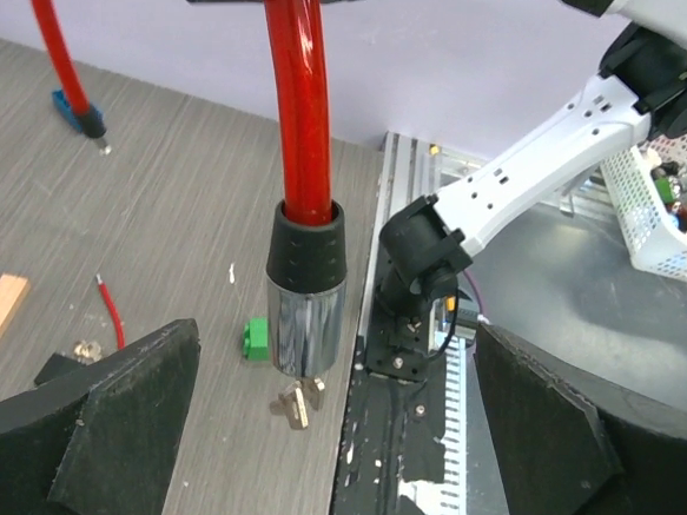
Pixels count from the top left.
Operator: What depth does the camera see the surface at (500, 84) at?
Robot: 704 mm
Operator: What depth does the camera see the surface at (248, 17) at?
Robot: 675 mm
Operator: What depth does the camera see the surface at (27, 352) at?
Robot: 469 mm
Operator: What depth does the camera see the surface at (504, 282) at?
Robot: 671 mm
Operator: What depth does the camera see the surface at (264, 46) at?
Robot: 701 mm
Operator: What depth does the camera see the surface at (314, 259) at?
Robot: 141 mm
